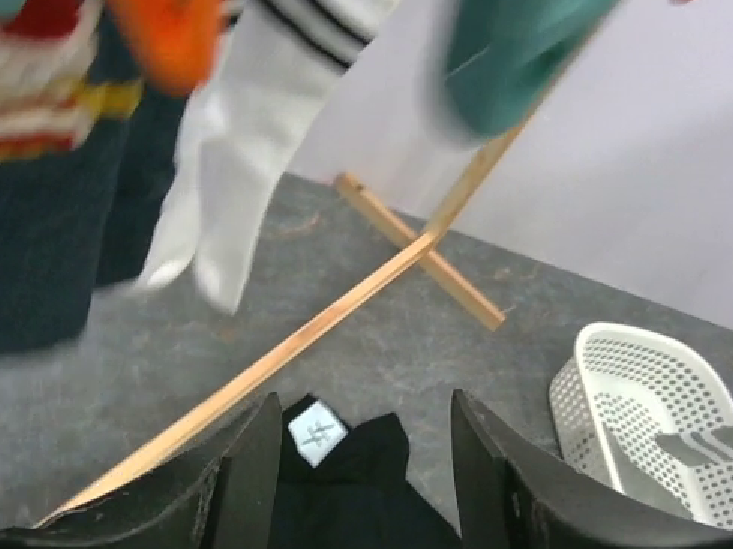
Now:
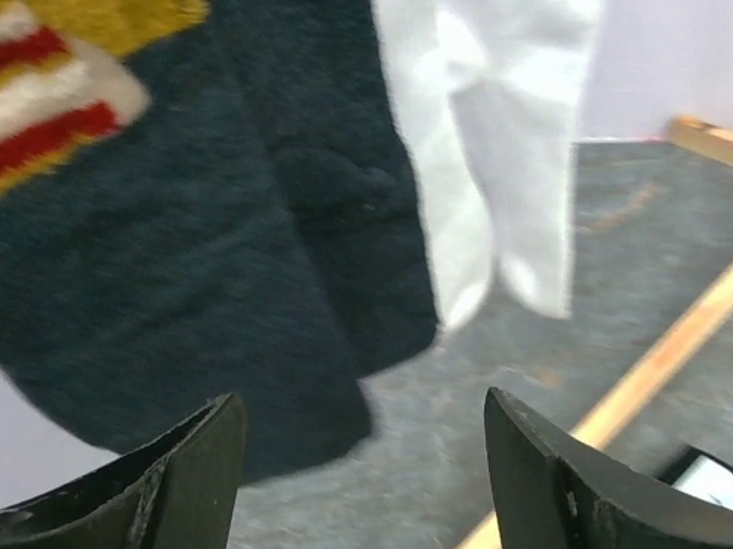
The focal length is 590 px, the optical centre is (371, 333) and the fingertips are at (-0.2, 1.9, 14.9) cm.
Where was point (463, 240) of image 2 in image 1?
[179, 228]
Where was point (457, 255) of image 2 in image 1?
[172, 237]
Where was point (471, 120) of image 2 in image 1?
[208, 160]
